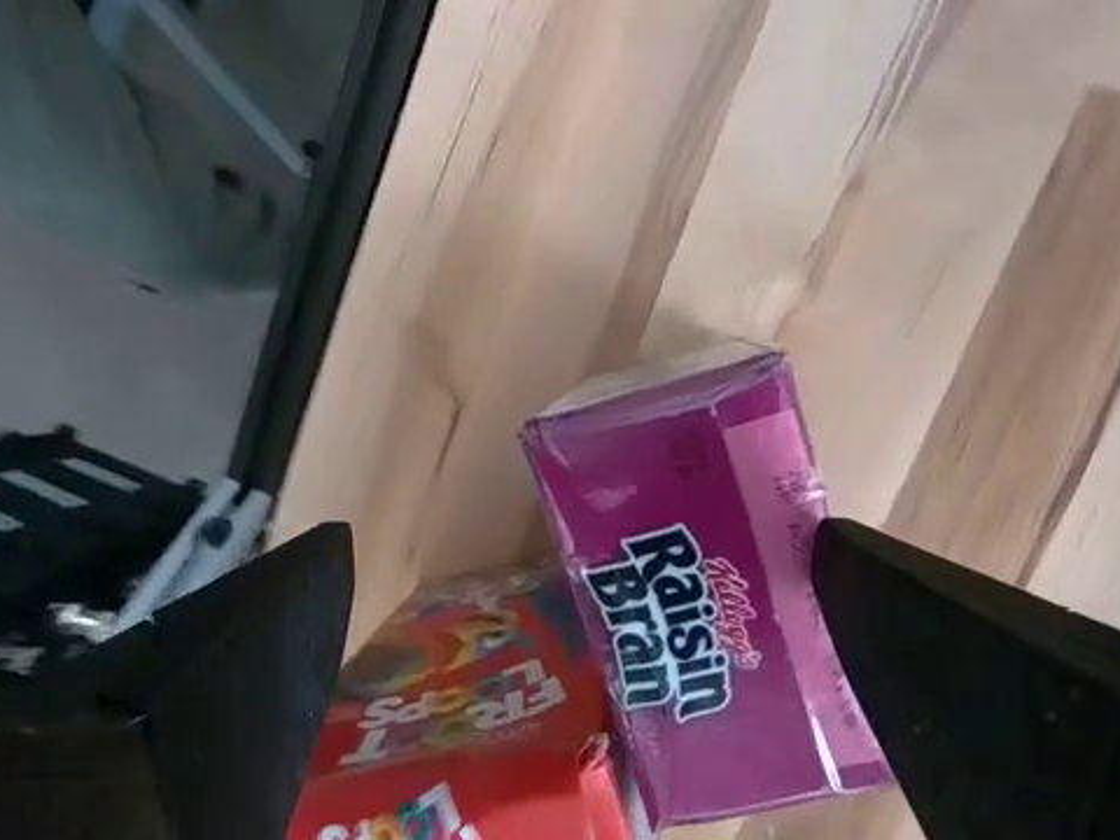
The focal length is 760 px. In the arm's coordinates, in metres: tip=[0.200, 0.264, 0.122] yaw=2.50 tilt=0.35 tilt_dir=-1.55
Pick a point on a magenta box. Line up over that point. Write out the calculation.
Magenta box: pixel (708, 582)
Spot straight below the gripper: (600, 539)
Gap right in the picture: about 0.016 m
Gap up in the picture: about -0.006 m
Picture right, in the arm's axes = (cos(yaw), sin(yaw)) = (cos(2.50), sin(2.50)) = (-0.801, 0.598)
Picture up, in the arm's axes = (-sin(yaw), cos(yaw)) = (-0.598, -0.801)
Move = gap right * picture right + gap up * picture up = 0.016 * (-0.801, 0.598) + (-0.006) * (-0.598, -0.801) = (-0.009, 0.014) m
Target = tip + move = (0.200, 0.264) + (-0.009, 0.014) = (0.191, 0.278) m
Distance to move = sqrt((-0.009)^2 + 0.014^2) = 0.017 m
Lined up before moving (within 0.02 m)? 0.017 < 0.02, so yes
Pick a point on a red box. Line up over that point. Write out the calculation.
Red box: pixel (458, 747)
Spot straight below the gripper: (600, 539)
Gap right in the picture: about -0.026 m
Gap up in the picture: about -0.041 m
Picture right, in the arm's axes = (cos(yaw), sin(yaw)) = (cos(2.50), sin(2.50)) = (-0.801, 0.598)
Picture up, in the arm's axes = (-sin(yaw), cos(yaw)) = (-0.598, -0.801)
Move = gap right * picture right + gap up * picture up = -0.026 * (-0.801, 0.598) + (-0.041) * (-0.598, -0.801) = (0.045, 0.017) m
Target = tip + move = (0.200, 0.264) + (0.045, 0.017) = (0.245, 0.281) m
Distance to move = sqrt(0.045^2 + 0.017^2) = 0.048 m
Lined up before moving (within 0.02 m)? 0.048 >= 0.02, so no
